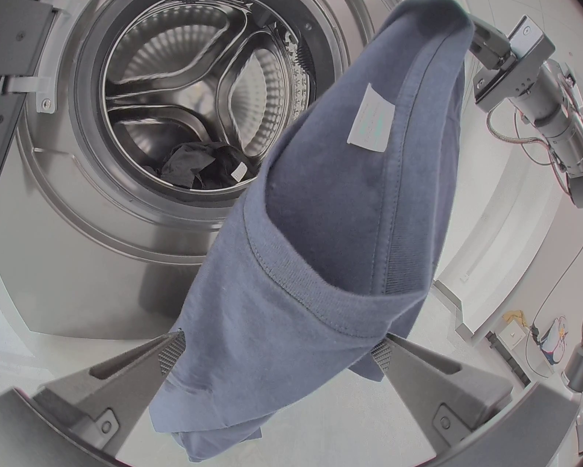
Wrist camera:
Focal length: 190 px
- pixel [147, 266] camera distance (centimetres): 21
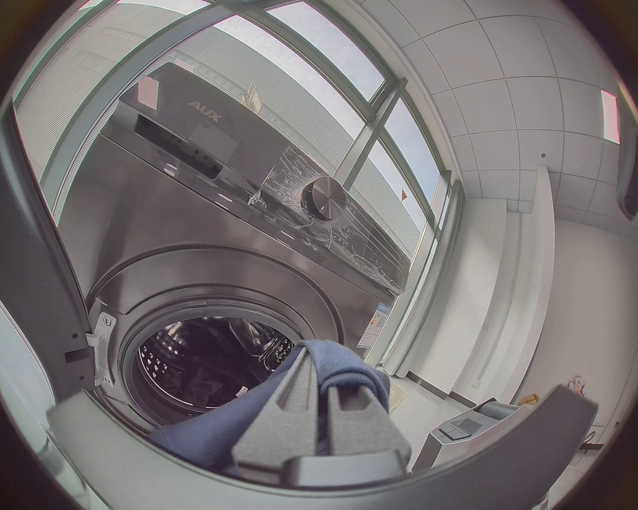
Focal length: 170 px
- pixel [412, 235] camera distance (centimetres): 189
